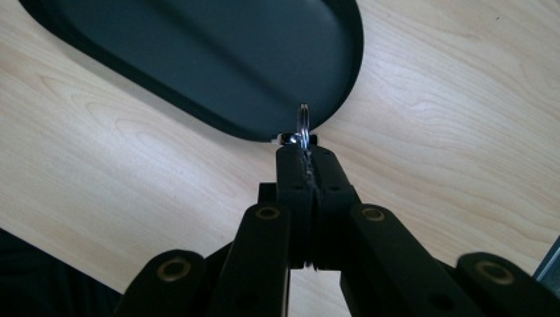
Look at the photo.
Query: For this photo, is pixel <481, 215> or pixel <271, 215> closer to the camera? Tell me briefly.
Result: Pixel <271, 215> is the nearer one.
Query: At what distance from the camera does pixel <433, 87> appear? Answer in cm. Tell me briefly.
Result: 25.3 cm.
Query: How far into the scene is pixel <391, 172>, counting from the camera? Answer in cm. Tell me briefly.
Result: 25.8 cm.
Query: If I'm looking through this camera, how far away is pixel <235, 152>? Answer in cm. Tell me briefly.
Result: Close to 25.5 cm.
